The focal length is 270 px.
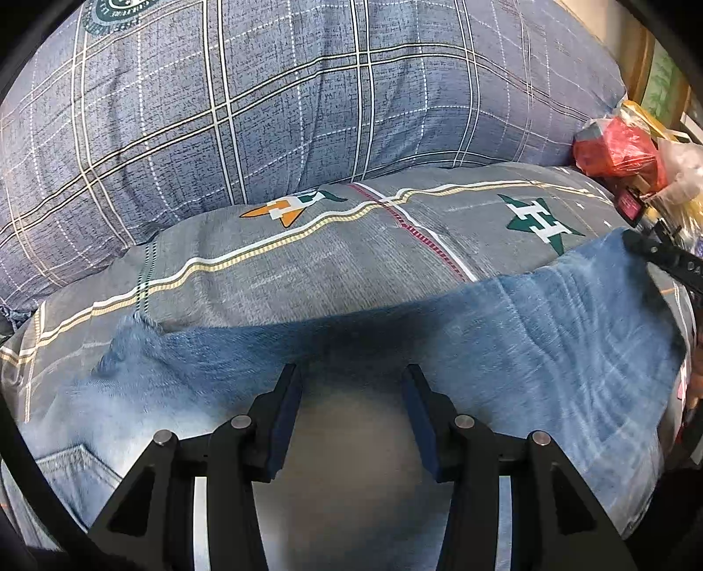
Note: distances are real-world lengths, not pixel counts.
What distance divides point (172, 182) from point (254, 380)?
0.719ft

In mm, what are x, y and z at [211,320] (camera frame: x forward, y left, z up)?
(156, 90, -13)

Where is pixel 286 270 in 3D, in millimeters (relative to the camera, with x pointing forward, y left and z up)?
(183, 45, 21)

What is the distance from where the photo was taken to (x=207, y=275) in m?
0.180

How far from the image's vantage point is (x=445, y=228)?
20.7cm

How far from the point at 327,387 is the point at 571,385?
13.0 cm

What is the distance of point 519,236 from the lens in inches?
8.03

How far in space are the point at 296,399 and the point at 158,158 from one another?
0.249 m

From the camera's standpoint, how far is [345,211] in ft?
0.737

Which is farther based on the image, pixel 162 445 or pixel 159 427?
pixel 159 427

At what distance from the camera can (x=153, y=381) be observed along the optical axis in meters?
0.102

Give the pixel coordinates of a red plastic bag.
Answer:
[615,149]

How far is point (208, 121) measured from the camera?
0.180 meters

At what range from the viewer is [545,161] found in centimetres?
37.5

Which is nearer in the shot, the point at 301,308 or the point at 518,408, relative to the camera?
the point at 518,408

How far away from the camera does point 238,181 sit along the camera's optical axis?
0.785 feet

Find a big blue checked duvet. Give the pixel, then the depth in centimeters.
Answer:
(263, 110), 19.6 centimeters

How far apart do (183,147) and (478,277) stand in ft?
0.913

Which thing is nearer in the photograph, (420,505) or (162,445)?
(162,445)
